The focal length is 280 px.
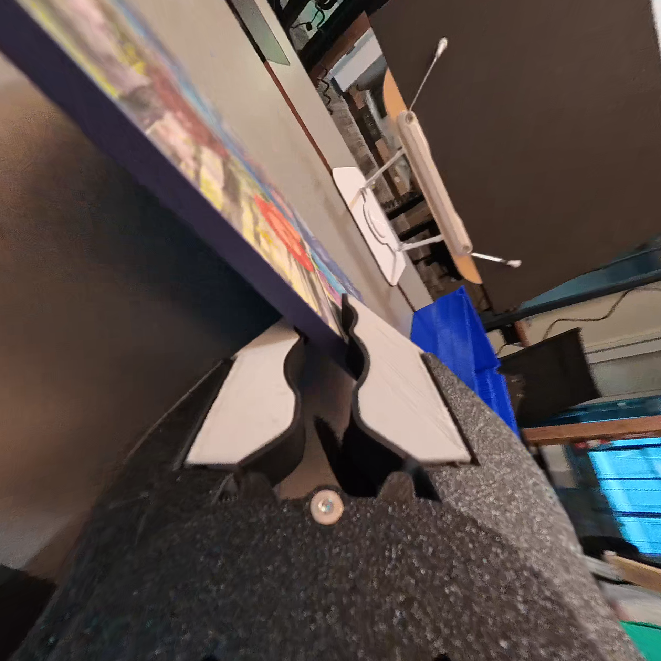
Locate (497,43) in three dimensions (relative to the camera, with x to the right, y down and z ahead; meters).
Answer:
(0.204, -0.351, 0.339)

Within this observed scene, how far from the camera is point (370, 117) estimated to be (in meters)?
3.30

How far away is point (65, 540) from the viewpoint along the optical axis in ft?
0.36

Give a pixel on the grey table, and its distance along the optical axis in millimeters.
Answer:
(279,118), 369 millimeters

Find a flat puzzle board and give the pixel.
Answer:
[221, 179]

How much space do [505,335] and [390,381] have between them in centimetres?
221.5

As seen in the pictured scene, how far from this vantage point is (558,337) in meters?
1.24

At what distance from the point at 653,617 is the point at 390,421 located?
2822 millimetres

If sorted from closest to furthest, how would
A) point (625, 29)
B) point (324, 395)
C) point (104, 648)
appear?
point (104, 648)
point (324, 395)
point (625, 29)

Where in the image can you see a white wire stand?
(375,221)

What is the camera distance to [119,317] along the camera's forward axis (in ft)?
0.49

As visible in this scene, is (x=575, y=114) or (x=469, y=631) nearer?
(x=469, y=631)

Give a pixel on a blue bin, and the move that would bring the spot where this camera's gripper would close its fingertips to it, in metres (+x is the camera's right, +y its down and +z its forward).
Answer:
[454,339], offset (0.186, 0.029, 0.262)

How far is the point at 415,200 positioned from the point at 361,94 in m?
2.32

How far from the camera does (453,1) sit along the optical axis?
329 millimetres

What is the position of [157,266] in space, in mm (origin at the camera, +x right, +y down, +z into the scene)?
(-108, -40, 173)

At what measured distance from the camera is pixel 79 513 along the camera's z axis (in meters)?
0.11

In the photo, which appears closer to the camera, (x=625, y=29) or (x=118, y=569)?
(x=118, y=569)

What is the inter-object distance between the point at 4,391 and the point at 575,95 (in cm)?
59.6

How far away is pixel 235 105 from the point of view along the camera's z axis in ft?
0.98

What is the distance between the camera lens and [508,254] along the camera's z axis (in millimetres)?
422
